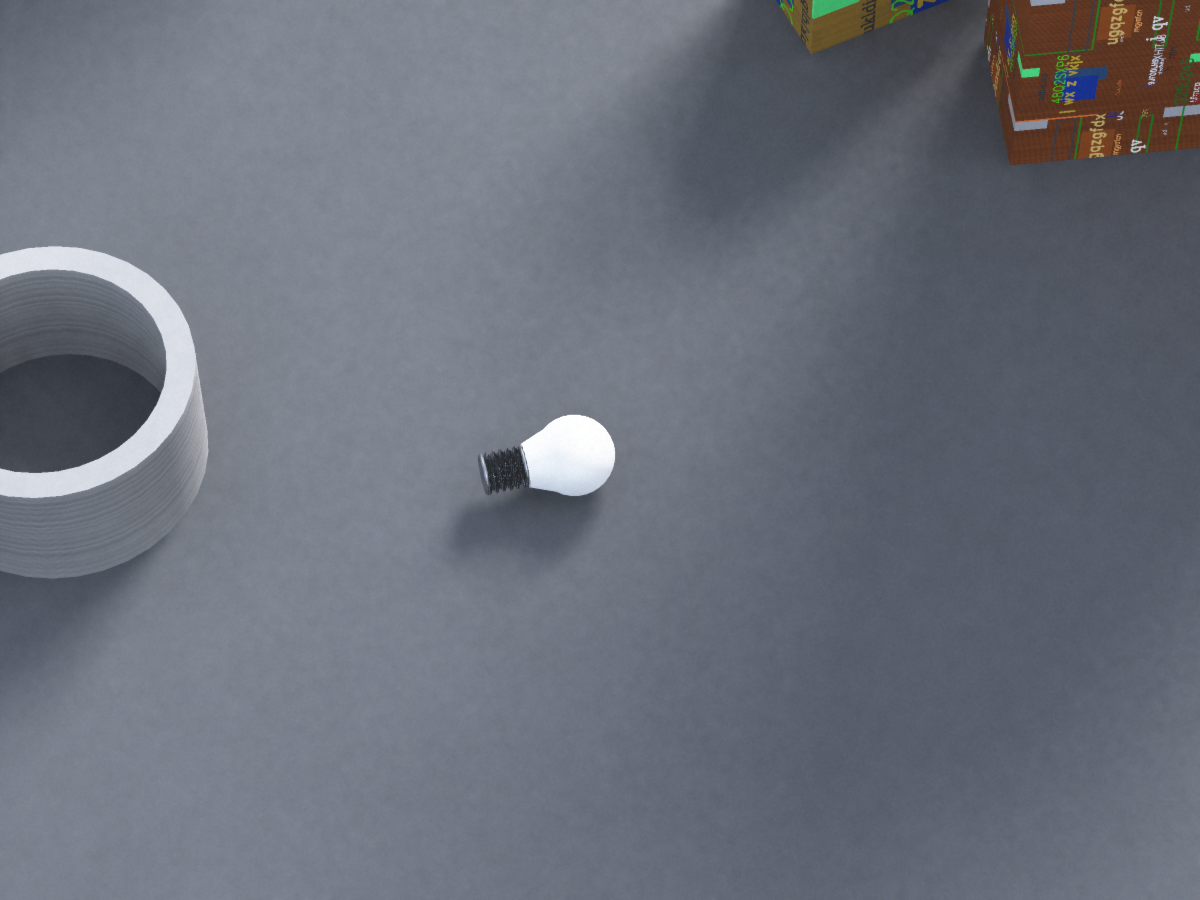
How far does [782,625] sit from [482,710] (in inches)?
3.85

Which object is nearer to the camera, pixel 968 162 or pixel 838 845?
pixel 838 845

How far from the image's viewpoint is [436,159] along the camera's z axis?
1.378m

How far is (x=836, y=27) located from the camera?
1.395 metres

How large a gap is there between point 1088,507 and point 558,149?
0.221 m

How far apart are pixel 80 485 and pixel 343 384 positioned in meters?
0.112

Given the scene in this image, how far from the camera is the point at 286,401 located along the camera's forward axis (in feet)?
4.352

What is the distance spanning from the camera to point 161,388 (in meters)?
1.324

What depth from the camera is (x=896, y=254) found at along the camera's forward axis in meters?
1.357

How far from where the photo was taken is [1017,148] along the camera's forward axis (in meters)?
1.367

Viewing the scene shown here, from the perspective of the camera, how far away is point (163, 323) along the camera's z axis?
1285 millimetres

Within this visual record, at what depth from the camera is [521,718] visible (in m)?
1.263

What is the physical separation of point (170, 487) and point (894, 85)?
292 millimetres

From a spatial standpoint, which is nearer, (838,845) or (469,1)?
(838,845)

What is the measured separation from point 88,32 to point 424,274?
155mm

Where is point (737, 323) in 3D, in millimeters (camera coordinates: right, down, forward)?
(45, -41, 1342)

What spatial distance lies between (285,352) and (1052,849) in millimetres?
300

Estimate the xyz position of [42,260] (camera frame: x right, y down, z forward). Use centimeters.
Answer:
(-17.6, -6.0, 129.8)

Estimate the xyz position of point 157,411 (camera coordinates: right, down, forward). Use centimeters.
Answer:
(-13.6, -1.2, 126.7)

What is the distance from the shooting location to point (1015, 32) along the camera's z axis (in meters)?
1.338
